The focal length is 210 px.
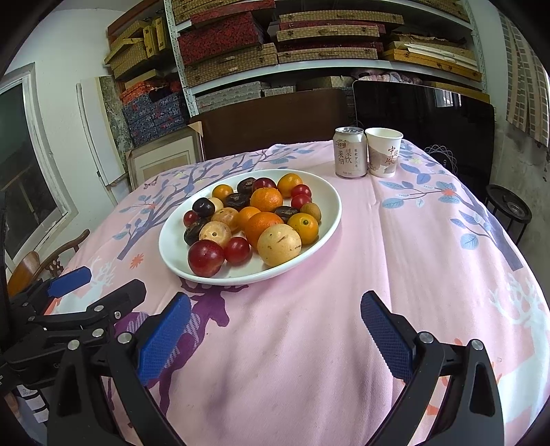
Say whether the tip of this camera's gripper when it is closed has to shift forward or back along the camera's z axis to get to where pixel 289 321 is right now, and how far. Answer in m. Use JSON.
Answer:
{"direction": "forward", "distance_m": 0.054}

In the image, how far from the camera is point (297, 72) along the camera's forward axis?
972mm

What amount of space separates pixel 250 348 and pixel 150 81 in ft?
5.707

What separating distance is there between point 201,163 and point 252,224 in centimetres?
47.3

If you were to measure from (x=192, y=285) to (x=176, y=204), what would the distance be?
0.239 m

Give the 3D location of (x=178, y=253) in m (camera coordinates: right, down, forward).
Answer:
(-0.130, 0.026, 0.261)

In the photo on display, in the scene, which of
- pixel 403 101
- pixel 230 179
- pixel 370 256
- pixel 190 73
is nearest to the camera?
pixel 370 256

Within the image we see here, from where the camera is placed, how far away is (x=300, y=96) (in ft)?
3.046

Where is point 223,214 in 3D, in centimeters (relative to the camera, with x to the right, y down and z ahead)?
(-7.1, -2.6, 27.7)

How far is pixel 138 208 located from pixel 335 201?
475mm

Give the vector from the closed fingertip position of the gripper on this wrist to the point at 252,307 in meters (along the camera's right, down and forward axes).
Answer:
(-0.025, 0.037, 0.073)

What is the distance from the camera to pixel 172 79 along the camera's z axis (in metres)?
1.178

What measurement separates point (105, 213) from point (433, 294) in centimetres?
162.4

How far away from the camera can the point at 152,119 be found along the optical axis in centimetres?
113.4

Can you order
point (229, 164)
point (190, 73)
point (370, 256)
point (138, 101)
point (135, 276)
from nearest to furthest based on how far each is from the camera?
point (370, 256)
point (135, 276)
point (229, 164)
point (190, 73)
point (138, 101)

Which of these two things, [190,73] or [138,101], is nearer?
[190,73]

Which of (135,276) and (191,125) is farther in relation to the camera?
(191,125)

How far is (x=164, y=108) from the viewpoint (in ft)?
3.576

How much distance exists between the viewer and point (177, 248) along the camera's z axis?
271 millimetres

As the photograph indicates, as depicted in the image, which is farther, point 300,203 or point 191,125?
point 191,125

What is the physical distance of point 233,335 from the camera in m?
0.180

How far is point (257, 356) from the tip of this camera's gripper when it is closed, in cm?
7.9

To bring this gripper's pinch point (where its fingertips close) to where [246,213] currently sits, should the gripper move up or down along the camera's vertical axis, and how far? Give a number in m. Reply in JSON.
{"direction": "up", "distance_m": 0.062}

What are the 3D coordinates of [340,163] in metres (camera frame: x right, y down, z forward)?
(0.119, -0.131, 0.367)

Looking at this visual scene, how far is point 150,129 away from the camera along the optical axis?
1183 millimetres

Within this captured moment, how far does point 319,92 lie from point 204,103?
0.670 metres

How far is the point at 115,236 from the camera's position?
37.0 cm
